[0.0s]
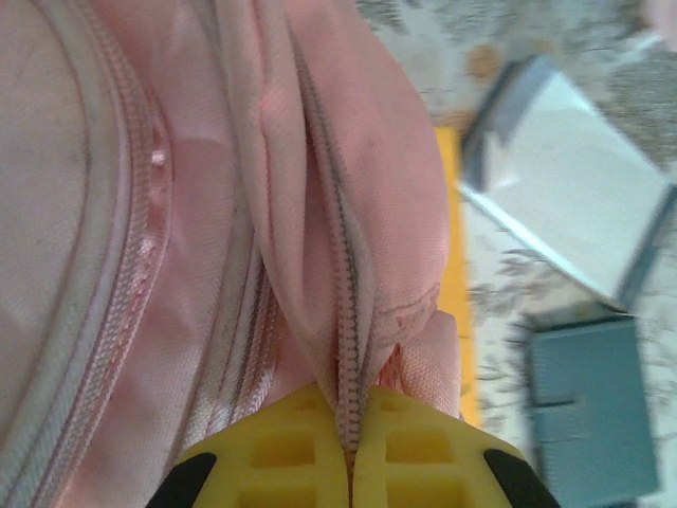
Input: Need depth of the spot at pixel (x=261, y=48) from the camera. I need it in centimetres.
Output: Looks like 7.7 centimeters.
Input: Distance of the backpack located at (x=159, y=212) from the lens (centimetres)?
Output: Approximately 10.3 centimeters.
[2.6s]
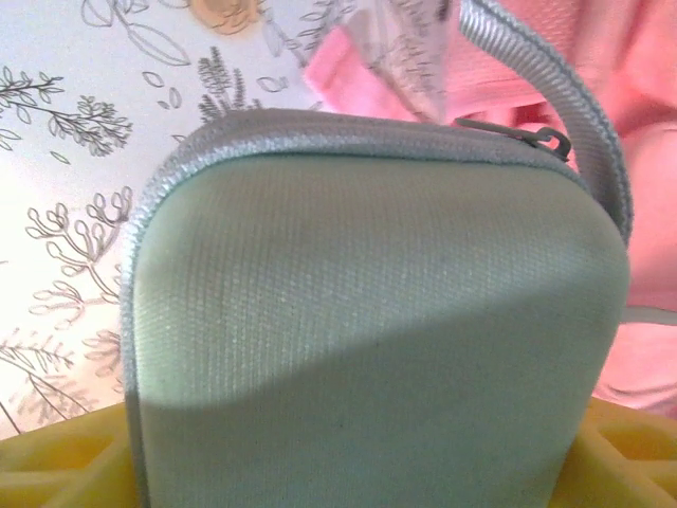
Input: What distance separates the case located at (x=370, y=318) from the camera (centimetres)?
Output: 5.0 centimeters from the camera.
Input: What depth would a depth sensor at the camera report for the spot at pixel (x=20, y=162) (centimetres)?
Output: 12.9 centimeters, roughly.
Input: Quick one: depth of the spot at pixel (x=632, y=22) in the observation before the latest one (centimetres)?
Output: Roughly 27.9 centimeters from the viewpoint.
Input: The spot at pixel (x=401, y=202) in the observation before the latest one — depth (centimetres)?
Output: Depth: 8.6 centimeters.
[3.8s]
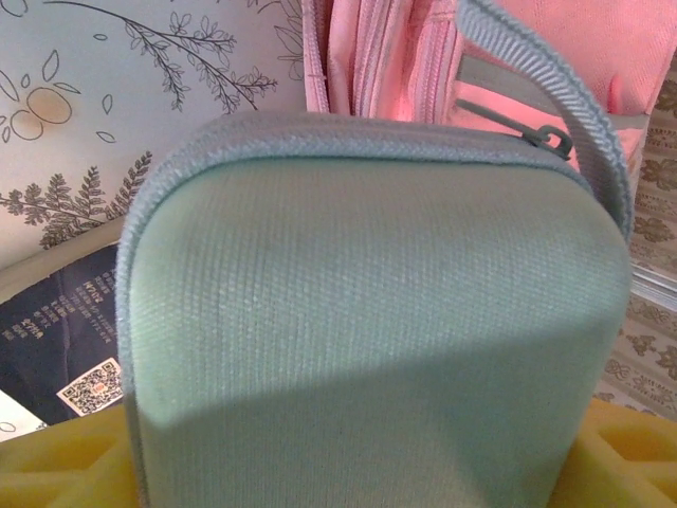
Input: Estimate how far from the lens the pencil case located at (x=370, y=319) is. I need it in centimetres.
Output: Maybe 5.0 centimeters.
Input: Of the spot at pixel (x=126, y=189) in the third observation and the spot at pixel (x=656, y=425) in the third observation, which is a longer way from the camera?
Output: My answer is the spot at pixel (x=126, y=189) in the third observation.
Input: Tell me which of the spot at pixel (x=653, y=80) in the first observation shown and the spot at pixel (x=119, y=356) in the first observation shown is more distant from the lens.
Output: It would be the spot at pixel (x=653, y=80) in the first observation shown.
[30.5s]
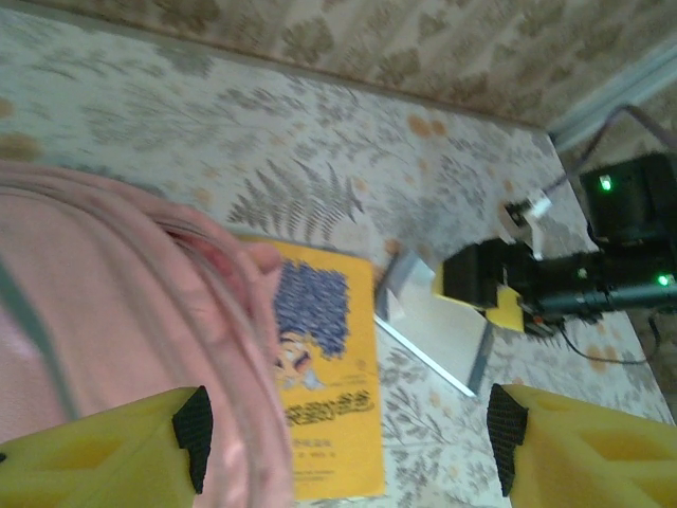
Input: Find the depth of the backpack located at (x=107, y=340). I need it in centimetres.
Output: It's about 19.8 centimeters away.
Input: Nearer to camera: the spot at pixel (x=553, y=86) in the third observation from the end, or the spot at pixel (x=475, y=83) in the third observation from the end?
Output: The spot at pixel (x=553, y=86) in the third observation from the end is closest.
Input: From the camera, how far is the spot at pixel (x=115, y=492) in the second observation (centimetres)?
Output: 6.0 centimeters, roughly.
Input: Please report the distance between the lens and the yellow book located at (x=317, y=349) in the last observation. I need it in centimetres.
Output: Roughly 35.8 centimeters.
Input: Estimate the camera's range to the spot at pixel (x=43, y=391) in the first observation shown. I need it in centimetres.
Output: It's about 9.3 centimeters away.
